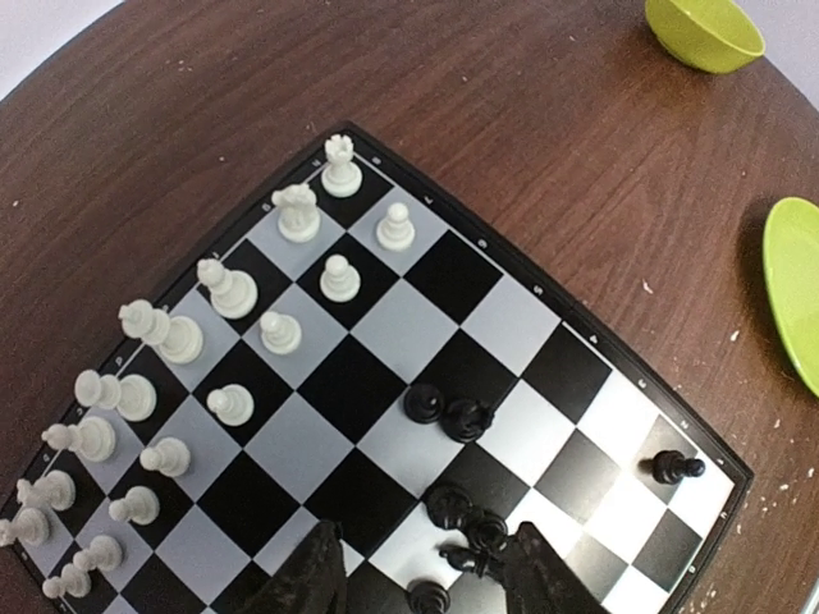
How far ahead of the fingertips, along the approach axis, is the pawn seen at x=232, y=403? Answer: Looks like 5.3 cm.
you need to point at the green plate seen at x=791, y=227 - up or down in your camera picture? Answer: I'd say up.
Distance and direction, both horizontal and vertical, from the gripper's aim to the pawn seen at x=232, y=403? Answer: That's 6.9 cm to the left and 0.1 cm up.
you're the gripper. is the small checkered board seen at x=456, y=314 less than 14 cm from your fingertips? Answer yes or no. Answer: Yes.
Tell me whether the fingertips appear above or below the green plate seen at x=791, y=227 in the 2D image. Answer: In the 2D image, the fingertips are below the green plate seen at x=791, y=227.
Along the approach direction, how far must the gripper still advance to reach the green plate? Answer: 17.5 cm in the pointing direction.
